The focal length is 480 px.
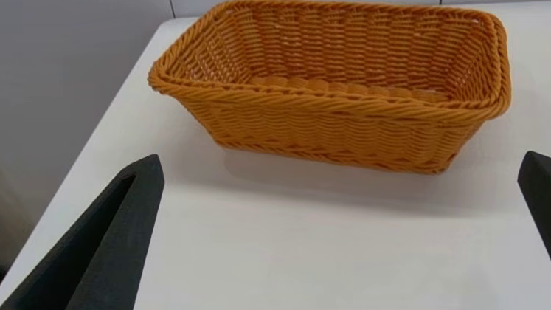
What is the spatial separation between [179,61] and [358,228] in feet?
0.73

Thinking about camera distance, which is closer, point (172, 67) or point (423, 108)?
point (423, 108)

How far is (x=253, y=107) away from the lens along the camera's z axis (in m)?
0.39

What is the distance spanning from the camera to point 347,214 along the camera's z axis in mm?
392

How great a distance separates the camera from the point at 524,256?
33.8 centimetres

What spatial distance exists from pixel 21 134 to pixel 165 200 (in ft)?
2.10

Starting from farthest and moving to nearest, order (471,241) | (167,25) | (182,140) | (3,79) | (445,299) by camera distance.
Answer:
(3,79) → (167,25) → (182,140) → (471,241) → (445,299)

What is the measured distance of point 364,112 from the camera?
1.164 feet

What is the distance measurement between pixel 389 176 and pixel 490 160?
0.321 feet

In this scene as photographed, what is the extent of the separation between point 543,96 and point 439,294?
0.998 feet

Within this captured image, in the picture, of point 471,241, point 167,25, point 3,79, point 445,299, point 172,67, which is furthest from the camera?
point 3,79

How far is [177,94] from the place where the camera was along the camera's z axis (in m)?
0.40

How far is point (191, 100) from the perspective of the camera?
40.1cm

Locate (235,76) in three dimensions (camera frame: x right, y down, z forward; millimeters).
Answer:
(-42, -85, 534)

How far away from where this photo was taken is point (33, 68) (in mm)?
837

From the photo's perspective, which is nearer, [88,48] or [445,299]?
[445,299]

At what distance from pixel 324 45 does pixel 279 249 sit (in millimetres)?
253

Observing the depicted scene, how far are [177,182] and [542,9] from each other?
1.934 ft

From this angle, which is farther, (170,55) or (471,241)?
(170,55)

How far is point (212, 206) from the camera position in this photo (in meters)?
0.41

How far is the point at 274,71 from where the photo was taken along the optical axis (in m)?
0.56

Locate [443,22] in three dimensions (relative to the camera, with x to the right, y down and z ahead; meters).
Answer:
(0.169, -0.132, 0.474)

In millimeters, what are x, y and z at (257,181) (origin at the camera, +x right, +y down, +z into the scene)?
(-16, 24, 435)
